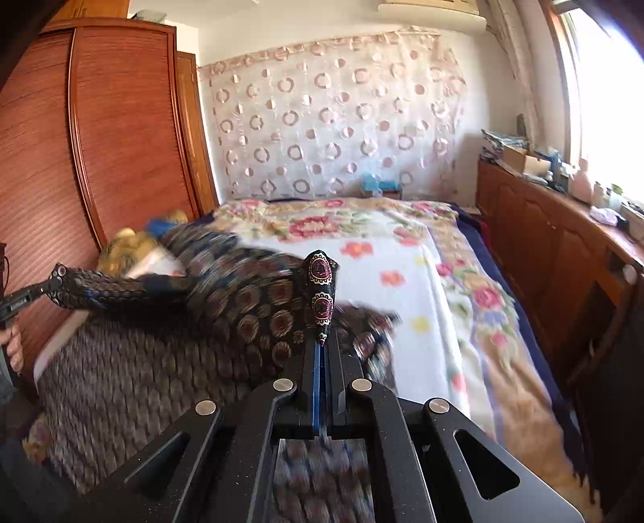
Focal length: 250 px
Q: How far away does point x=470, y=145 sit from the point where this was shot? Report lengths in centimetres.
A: Looks like 157.2 centimetres.
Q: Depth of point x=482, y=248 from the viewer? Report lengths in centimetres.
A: It's roughly 82.5 centimetres from the lens.
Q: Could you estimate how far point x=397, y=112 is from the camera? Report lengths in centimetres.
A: Somewhere near 160.7 centimetres.
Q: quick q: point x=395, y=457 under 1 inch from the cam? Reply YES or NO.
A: NO.
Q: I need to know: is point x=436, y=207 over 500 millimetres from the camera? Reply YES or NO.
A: YES.
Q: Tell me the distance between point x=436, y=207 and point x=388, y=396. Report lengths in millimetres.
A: approx 1350 millimetres
